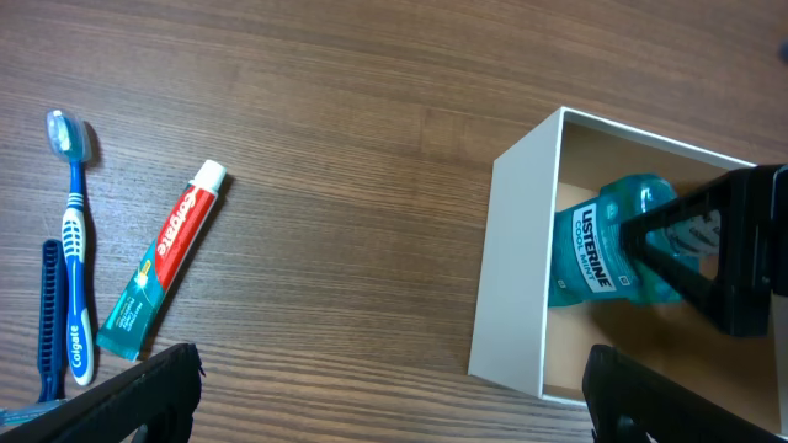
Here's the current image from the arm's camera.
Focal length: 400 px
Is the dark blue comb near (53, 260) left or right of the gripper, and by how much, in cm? 22.7 centimeters left
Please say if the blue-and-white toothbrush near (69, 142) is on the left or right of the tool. left
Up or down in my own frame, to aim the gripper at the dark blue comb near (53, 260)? down
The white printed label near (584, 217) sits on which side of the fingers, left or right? right
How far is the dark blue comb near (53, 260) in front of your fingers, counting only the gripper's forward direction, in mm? approx. 155 millimeters
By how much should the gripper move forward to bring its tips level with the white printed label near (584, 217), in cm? approx. 16.3 centimeters
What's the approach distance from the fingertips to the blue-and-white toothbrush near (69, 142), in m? approx. 0.200 meters
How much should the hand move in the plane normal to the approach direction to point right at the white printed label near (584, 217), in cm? 12.4 centimeters right / 3.8 centimeters down
